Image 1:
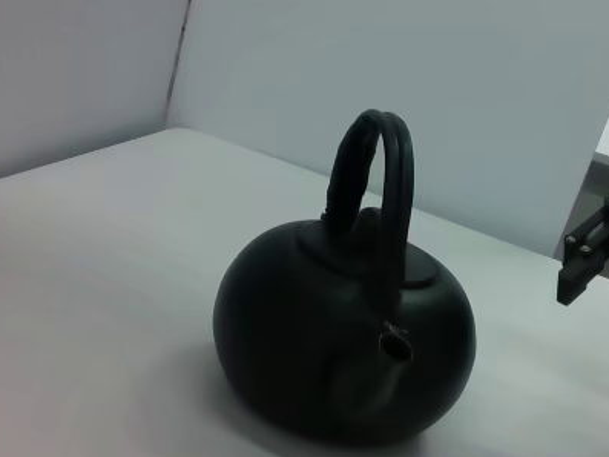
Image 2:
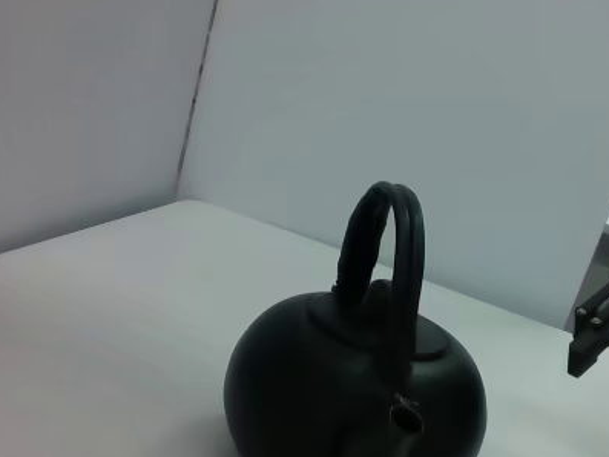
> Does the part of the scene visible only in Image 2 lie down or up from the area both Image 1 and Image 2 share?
Up
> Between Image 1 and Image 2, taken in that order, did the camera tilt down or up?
Up
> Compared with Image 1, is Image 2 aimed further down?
No
